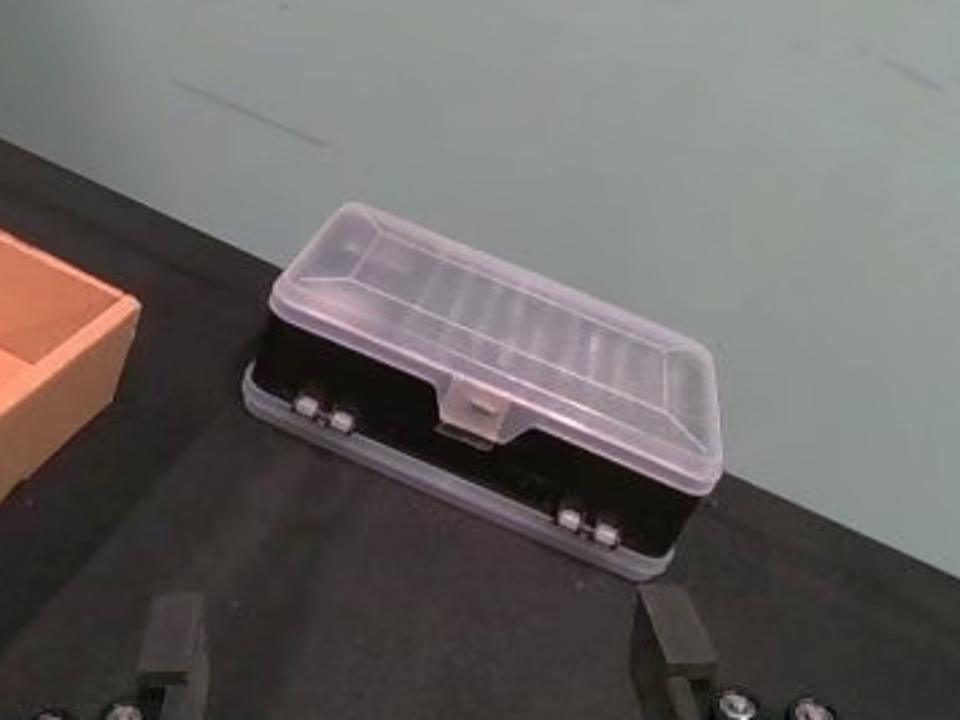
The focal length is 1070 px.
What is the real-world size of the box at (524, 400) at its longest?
5.9 in
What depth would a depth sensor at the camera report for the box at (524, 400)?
13.1 in
